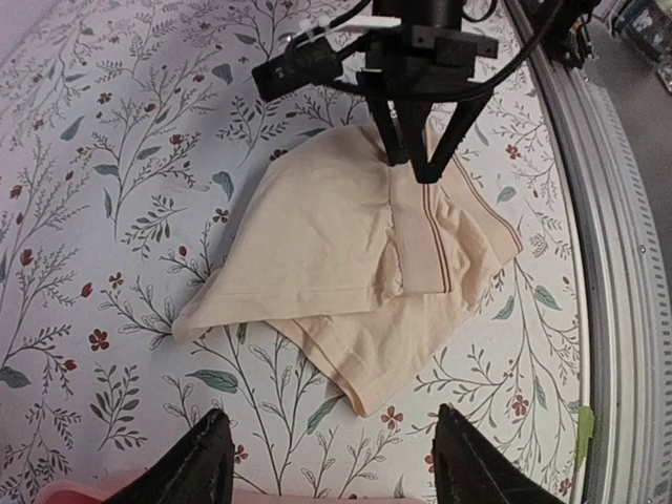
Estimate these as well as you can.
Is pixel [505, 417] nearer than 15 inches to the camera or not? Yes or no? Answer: yes
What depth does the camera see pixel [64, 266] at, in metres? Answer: 0.224 metres.
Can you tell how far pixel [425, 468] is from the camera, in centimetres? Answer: The camera is 20.7 centimetres from pixel [425, 468].
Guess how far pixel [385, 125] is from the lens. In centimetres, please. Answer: Around 25.5 centimetres.
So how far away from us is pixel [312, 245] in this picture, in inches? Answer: That's 9.1 inches.
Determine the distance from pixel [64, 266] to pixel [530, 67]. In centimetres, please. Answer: Estimated: 56.6 centimetres.
